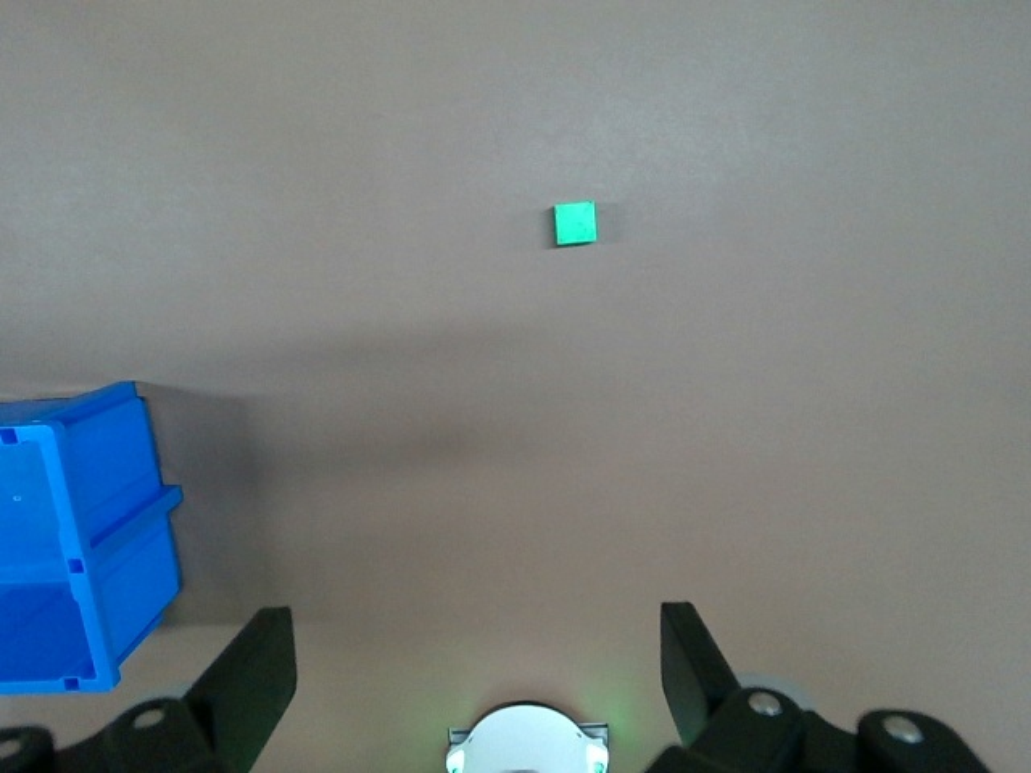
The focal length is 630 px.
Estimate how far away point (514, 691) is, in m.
0.716
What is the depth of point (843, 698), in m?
0.704
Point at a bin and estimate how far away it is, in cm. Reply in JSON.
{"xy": [82, 548], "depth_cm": 51.6}
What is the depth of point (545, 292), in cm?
59.7
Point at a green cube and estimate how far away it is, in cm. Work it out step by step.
Position in the image: (574, 221)
Opposite edges: (572, 201), (577, 245)
Apparent span = √((577 − 572)² + (245 − 201)²) = 44 px
Real span ≈ 3.8 cm
Depth = focal length × real span ÷ apparent span = 630 × 3.8 ÷ 44 = 54.4 cm
